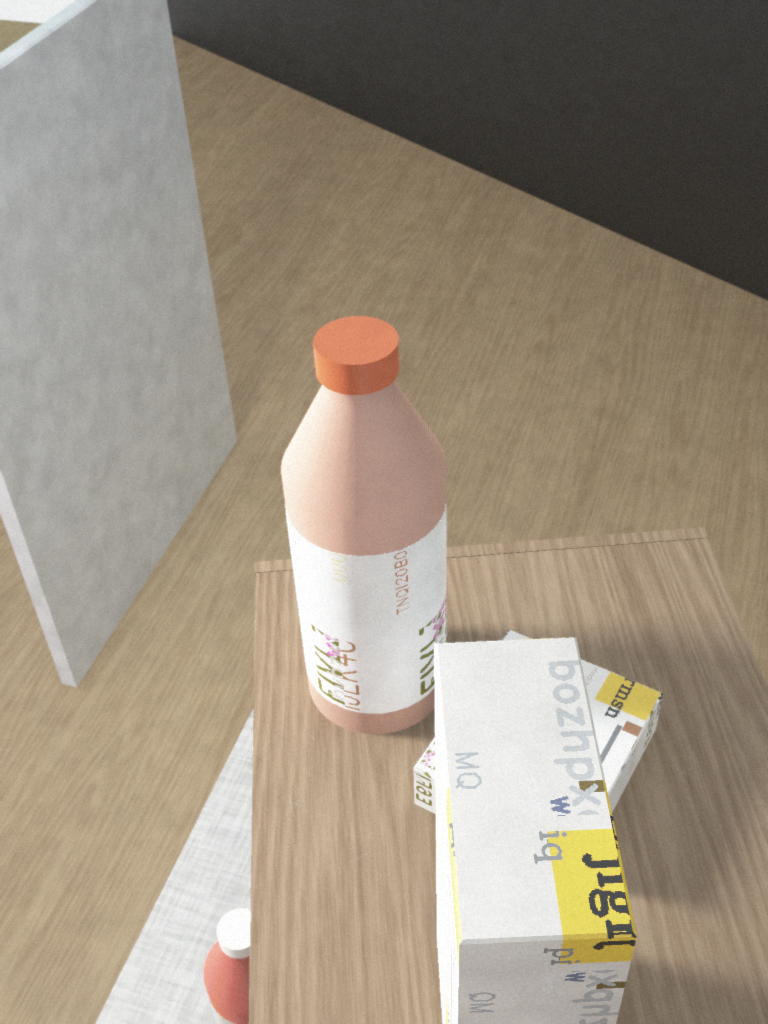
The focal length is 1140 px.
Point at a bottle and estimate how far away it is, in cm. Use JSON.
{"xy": [367, 534], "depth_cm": 42.2}
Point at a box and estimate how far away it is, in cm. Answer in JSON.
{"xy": [525, 841], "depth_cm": 26.9}
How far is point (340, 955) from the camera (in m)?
0.431
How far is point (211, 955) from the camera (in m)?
0.821
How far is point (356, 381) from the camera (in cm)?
39.5
